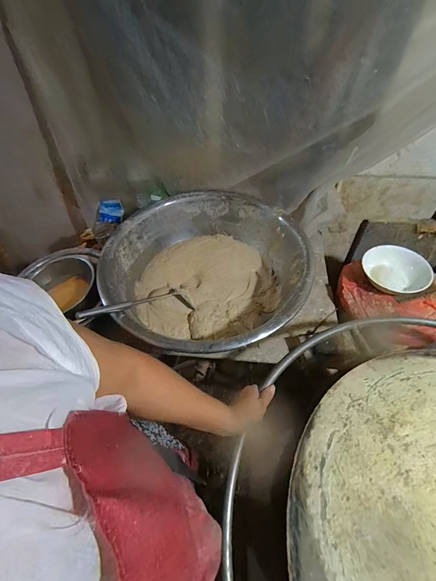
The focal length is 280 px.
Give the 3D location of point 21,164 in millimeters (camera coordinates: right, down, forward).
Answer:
(-776, -497, 1100)

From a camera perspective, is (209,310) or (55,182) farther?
(55,182)

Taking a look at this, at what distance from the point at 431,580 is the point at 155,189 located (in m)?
1.14

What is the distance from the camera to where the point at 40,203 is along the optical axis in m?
1.21

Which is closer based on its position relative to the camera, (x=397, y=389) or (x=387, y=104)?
(x=397, y=389)

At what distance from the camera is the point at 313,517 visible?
412mm

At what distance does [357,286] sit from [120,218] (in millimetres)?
936

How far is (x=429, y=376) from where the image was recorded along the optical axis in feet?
1.76

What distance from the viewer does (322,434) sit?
0.48 m

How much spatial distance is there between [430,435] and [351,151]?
2.418 feet

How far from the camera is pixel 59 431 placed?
0.597 feet

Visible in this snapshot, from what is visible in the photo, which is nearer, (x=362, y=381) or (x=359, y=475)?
(x=359, y=475)

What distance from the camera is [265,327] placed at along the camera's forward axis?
0.64 meters

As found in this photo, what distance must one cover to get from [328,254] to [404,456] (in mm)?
857

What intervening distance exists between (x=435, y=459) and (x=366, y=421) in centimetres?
11.0

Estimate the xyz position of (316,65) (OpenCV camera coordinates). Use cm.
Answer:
(25.5, -57.8, 71.5)

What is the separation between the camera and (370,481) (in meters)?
0.44

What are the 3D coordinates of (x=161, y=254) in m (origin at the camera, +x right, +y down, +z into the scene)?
(-0.203, -0.129, 1.003)

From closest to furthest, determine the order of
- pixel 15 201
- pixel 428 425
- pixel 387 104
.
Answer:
pixel 428 425, pixel 387 104, pixel 15 201

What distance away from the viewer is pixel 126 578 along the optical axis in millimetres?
159

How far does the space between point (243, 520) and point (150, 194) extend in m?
1.29

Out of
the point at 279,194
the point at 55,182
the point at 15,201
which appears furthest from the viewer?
the point at 15,201

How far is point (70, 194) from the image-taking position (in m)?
1.12
